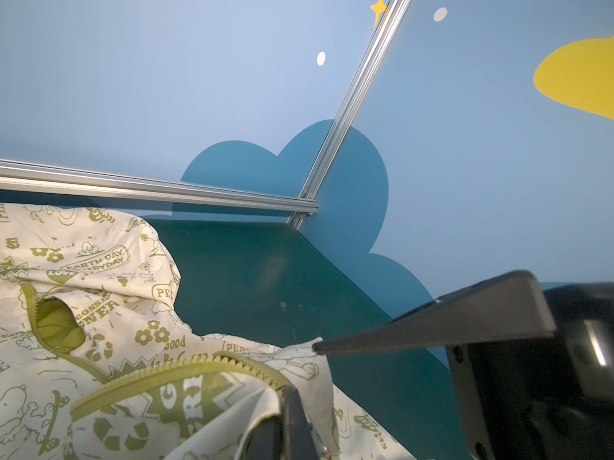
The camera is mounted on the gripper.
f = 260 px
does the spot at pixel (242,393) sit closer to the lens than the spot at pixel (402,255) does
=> yes
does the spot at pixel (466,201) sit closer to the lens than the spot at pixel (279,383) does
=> no
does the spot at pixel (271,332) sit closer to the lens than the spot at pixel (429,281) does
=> yes
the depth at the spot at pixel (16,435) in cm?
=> about 14.5 cm
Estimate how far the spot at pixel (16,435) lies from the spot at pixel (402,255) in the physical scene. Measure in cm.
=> about 71.7 cm
